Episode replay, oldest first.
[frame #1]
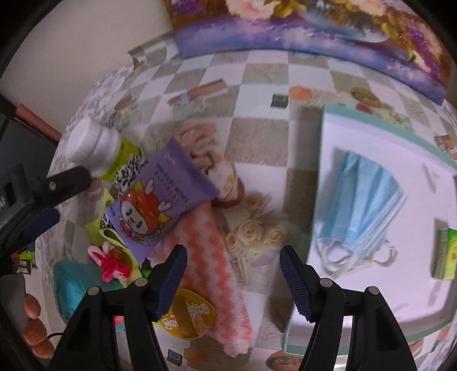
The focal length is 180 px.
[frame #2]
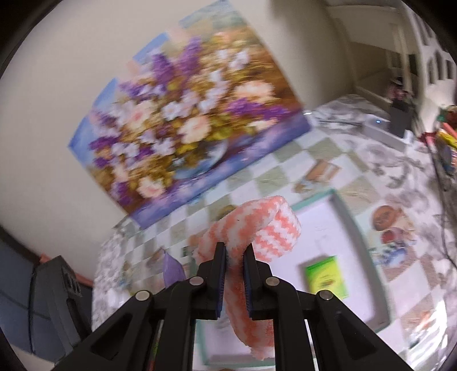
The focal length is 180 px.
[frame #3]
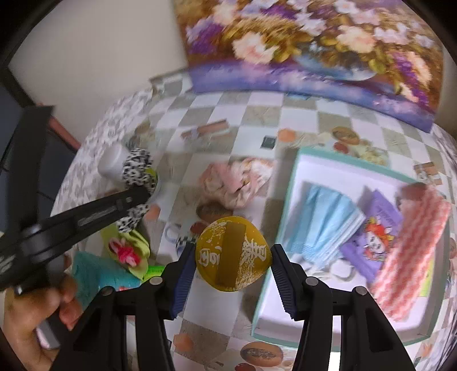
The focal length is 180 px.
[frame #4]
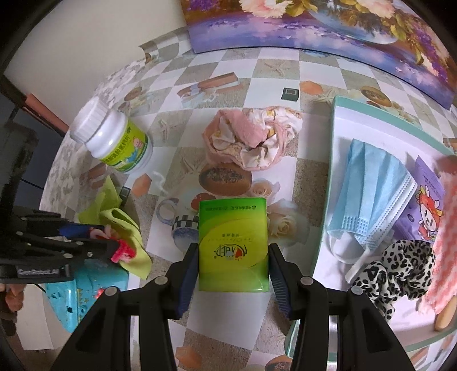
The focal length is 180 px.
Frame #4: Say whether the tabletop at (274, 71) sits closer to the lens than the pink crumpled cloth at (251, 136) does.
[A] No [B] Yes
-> [A]
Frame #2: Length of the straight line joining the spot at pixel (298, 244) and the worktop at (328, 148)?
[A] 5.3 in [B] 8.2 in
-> [B]
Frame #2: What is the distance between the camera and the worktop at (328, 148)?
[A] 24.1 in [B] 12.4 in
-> [B]
